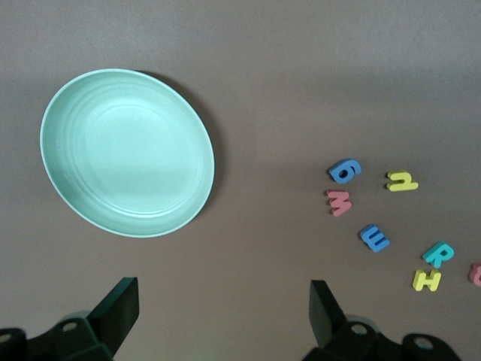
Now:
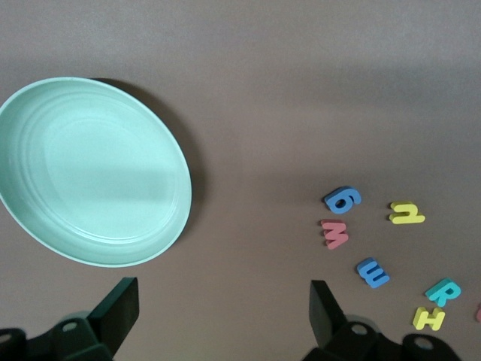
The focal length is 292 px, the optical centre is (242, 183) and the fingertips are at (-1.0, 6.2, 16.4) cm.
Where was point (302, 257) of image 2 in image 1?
[311, 226]
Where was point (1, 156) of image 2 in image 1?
[50, 141]
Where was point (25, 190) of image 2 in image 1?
[68, 171]
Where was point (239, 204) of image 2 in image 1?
[255, 178]
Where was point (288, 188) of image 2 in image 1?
[297, 163]
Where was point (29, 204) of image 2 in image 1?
[72, 184]
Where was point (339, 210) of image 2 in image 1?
[342, 179]
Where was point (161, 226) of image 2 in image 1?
[186, 199]
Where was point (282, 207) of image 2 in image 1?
[292, 180]
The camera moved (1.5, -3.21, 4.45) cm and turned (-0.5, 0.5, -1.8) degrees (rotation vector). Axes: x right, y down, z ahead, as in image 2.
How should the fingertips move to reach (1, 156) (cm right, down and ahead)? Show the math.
Match in image 1: (50, 141)
Lens distortion: small
Corrected for the turn = (50, 141) rotated by (0.5, -0.5, 1.8) degrees = (48, 132)
Disparity in x = 48 − 1 = 47 px
Pixels from centre = 48 − 242 = -194 px
Depth = (focal length × move right − pixels from centre × move ahead) / disparity = (292 × 1.5 − (-194) × 4.45) / 47 = (438 − (-863.3)) / 47 = 1301.3 / 47 = 27.7 cm
Right of the camera ≈ -23.2 cm
Down from the camera ≈ -2.7 cm
Offset = (right, down, depth) − fingertips = (-23.2, -2.7, 27.7) − (-1.0, 6.2, 16.4) = (-22.2, -8.9, 11.3) cm
Between the fingers? no
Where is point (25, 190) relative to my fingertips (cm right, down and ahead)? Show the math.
Match in image 1: (68, 171)
Lens distortion: small
Corrected for the turn = (68, 171) rotated by (0.5, -0.5, 1.8) degrees = (65, 163)
Disparity in x = 65 − 25 = 40 px
Pixels from centre = 65 − 242 = -177 px
Depth = (focal length × move right − pixels from centre × move ahead) / disparity = (292 × 1.5 − (-177) × 4.45) / 40 = (438 − (-787.65)) / 40 = 1225.65 / 40 = 30.6 cm
Right of the camera ≈ -23.0 cm
Down from the camera ≈ 0.7 cm
Offset = (right, down, depth) − fingertips = (-23.0, 0.7, 30.6) − (-1.0, 6.2, 16.4) = (-22.0, -5.5, 14.2) cm
Between the fingers? no
